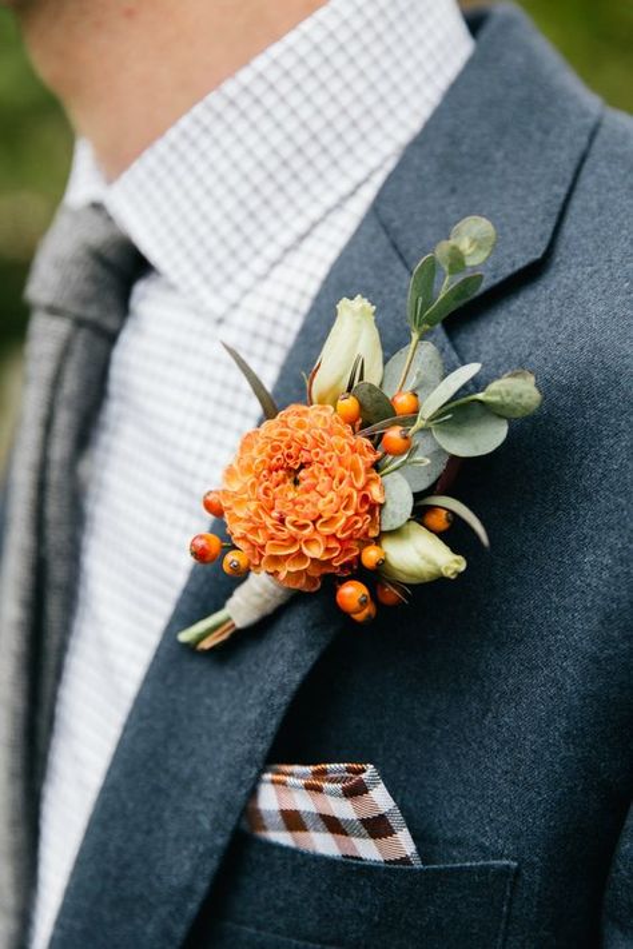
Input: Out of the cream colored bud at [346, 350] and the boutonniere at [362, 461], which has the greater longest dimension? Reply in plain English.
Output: the boutonniere
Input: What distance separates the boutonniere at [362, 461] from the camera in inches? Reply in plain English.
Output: The boutonniere at [362, 461] sits about 14.2 in away.
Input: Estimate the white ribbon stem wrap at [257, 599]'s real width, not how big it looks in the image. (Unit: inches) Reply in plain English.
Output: 0.5 in
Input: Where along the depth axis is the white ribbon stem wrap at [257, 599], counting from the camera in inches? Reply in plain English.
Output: Around 15.8 in.
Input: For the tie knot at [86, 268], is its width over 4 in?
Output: nope
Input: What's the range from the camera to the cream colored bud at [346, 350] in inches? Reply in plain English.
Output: Roughly 14.5 in from the viewpoint.
